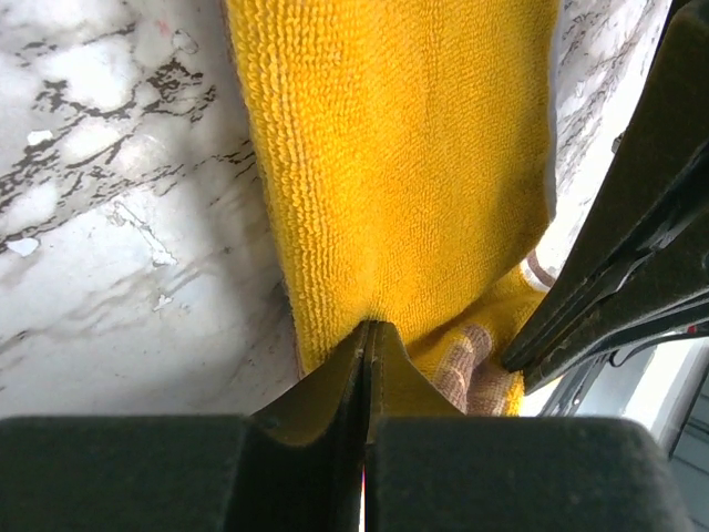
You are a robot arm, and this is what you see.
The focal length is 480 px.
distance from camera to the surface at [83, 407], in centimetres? 9.8 centimetres.
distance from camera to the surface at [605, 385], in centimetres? 60.0 centimetres.
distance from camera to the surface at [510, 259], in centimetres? 18.4 centimetres.
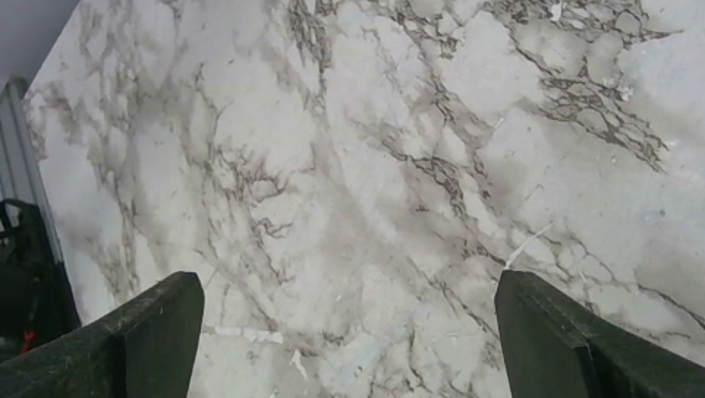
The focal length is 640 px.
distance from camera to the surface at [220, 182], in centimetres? 43.0 centimetres.
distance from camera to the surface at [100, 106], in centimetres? 57.0 centimetres.
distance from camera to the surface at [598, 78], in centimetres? 26.9 centimetres.
